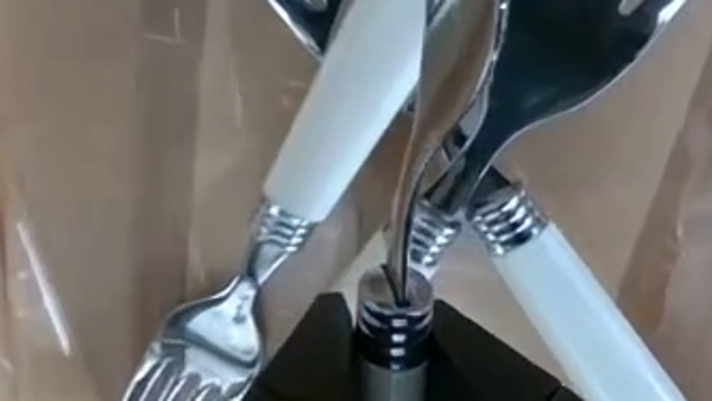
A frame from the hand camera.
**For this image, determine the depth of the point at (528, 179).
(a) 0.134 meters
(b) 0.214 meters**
a

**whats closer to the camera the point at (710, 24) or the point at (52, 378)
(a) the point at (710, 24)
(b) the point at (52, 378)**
a

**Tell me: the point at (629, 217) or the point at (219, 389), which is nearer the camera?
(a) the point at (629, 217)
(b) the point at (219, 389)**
a

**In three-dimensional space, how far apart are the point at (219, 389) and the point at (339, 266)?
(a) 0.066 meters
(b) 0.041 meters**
b

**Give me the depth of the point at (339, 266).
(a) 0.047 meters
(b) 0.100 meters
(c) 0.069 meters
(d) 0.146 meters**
d

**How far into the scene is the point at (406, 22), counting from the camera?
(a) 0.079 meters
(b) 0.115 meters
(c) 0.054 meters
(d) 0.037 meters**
b

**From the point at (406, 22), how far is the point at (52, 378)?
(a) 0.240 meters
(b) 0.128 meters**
b

